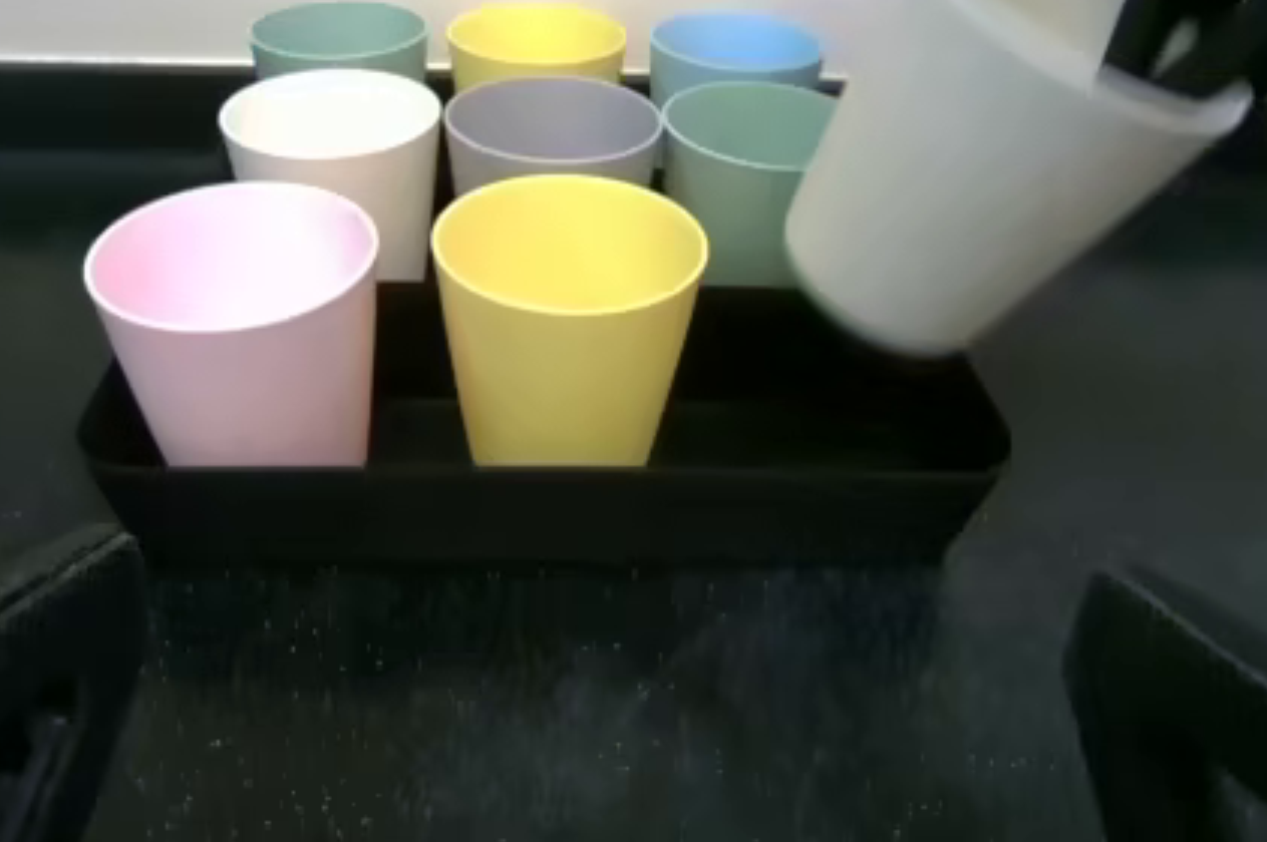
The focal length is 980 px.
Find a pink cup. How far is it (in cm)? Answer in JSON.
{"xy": [227, 272], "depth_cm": 29.5}
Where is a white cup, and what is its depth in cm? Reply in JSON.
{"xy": [994, 148], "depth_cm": 18.7}
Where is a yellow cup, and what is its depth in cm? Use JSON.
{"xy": [567, 254], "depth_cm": 30.1}
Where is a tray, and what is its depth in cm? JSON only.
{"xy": [829, 440], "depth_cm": 34.0}
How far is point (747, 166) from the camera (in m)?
0.320
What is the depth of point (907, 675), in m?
0.261
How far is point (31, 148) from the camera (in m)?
0.513
